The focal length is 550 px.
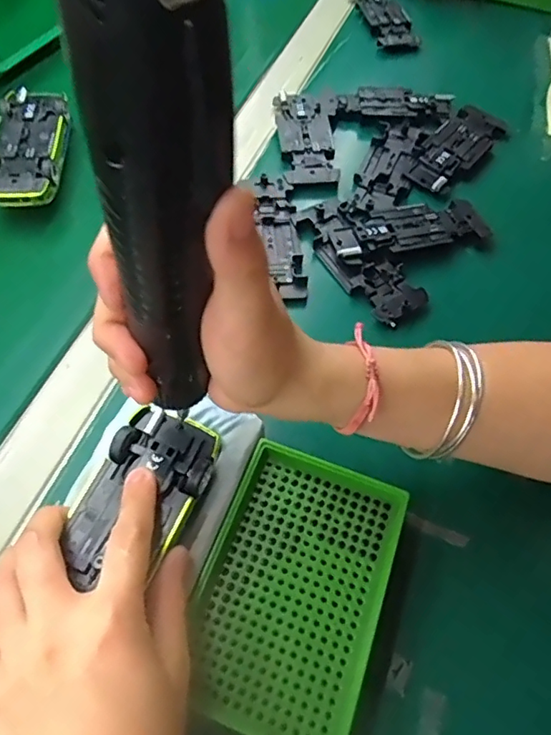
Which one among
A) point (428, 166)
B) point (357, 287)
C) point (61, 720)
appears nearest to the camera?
point (61, 720)

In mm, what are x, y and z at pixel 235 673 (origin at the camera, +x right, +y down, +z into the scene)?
(-20, 149, 270)

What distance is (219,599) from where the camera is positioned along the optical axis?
286 mm

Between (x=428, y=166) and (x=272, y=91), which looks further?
(x=272, y=91)

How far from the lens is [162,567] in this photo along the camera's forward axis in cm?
26.0

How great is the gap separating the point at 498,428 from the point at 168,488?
0.560 feet

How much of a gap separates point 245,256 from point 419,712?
24.3 centimetres

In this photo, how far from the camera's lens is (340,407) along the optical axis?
0.25m

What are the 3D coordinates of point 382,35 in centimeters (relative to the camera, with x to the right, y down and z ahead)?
(11.5, -35.7, 59.3)

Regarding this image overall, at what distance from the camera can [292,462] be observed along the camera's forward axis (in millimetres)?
325

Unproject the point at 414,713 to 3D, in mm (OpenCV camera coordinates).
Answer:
(69, 171, 272)

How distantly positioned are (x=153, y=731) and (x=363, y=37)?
0.65m

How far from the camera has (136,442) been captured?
0.30m

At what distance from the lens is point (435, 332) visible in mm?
410

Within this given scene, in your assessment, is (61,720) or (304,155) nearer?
(61,720)

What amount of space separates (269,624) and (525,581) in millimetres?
154

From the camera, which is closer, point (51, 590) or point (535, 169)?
point (51, 590)

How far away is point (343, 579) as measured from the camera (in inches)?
11.61

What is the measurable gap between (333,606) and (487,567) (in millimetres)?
102

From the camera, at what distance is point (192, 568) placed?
0.892 ft

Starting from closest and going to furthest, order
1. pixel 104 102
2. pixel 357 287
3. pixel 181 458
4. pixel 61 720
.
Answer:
pixel 104 102 < pixel 61 720 < pixel 181 458 < pixel 357 287

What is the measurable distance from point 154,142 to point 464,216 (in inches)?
13.89

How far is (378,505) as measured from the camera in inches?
12.47
